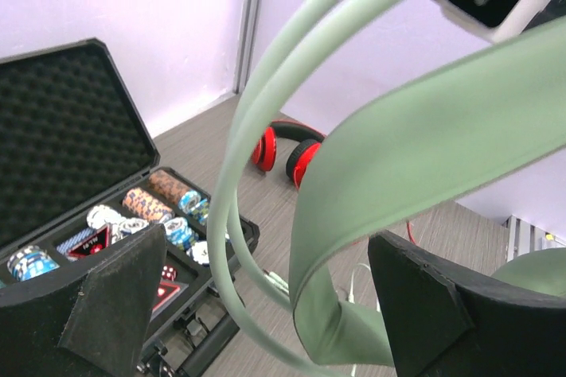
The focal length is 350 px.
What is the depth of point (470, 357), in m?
0.073
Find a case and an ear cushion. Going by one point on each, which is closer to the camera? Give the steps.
Case: at (45, 151), depth ≈ 46.7 cm
Ear cushion: at (308, 142), depth ≈ 66.1 cm
Compare the depths: 46.7 < 66.1
Answer: case
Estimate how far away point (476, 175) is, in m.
0.079
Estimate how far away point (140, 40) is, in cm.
60.6
